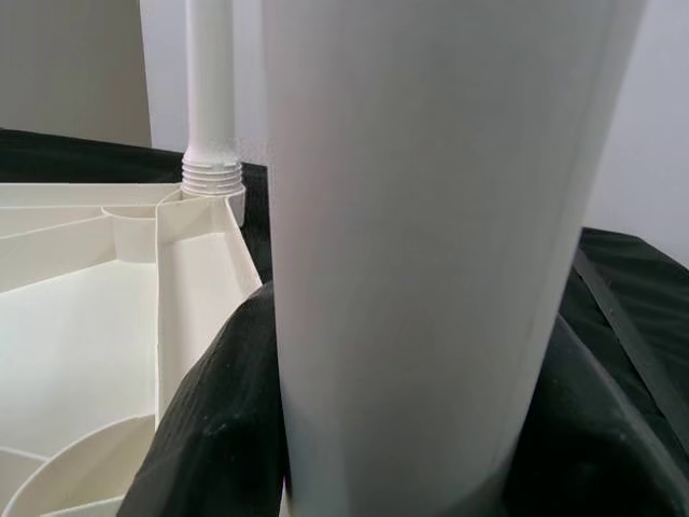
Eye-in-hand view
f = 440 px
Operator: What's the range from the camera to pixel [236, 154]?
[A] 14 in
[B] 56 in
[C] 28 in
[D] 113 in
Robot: A
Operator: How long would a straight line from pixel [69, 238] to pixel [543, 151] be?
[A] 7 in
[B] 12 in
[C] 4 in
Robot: B
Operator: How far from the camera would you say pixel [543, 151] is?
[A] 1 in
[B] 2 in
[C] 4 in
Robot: B
